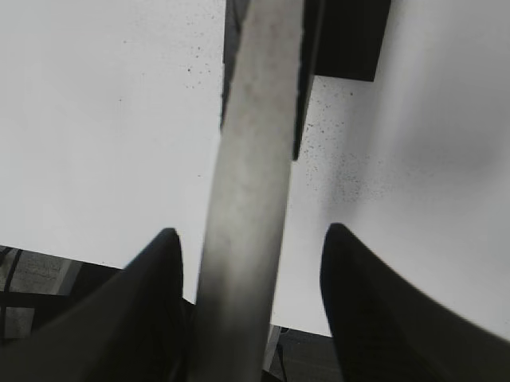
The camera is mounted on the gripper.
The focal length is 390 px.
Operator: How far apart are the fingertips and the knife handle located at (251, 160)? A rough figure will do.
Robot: ~2 in.
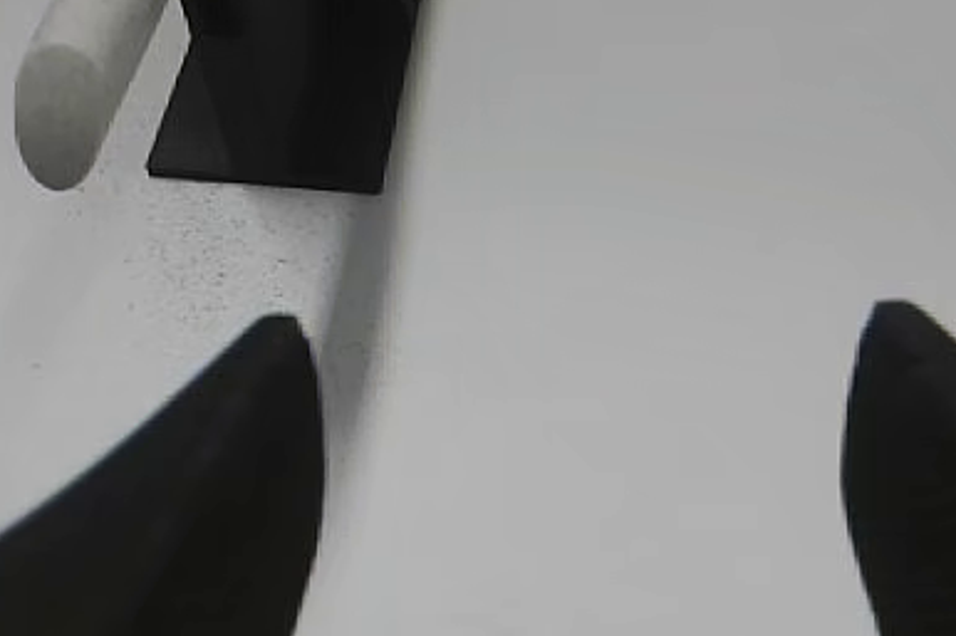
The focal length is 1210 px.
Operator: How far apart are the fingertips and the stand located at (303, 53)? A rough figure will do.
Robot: ~12 in.
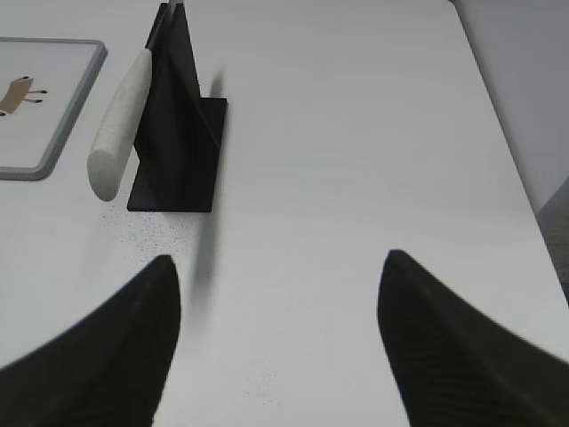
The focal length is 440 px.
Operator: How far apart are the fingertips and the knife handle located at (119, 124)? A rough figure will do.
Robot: ~8 in.
